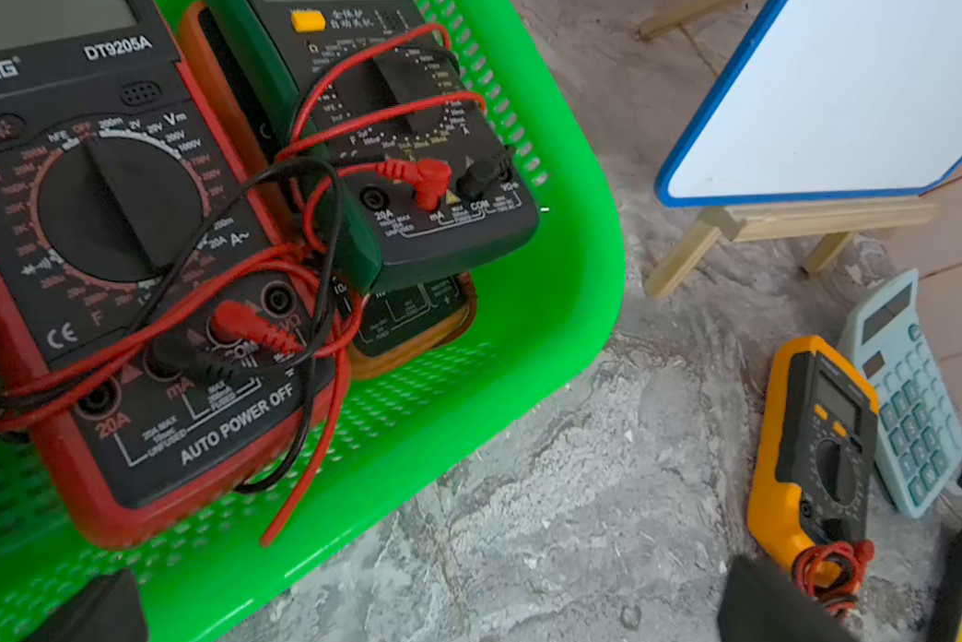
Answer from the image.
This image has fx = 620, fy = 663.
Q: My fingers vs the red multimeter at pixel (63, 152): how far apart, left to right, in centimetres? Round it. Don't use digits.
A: Eleven centimetres left
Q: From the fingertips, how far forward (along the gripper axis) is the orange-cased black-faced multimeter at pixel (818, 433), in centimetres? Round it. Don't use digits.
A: Twenty-three centimetres
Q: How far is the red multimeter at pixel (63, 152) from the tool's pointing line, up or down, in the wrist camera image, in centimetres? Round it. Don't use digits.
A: Three centimetres up
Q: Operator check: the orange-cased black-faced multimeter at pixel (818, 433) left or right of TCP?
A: Right
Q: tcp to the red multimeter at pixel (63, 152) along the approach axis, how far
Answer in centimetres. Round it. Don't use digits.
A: Eleven centimetres
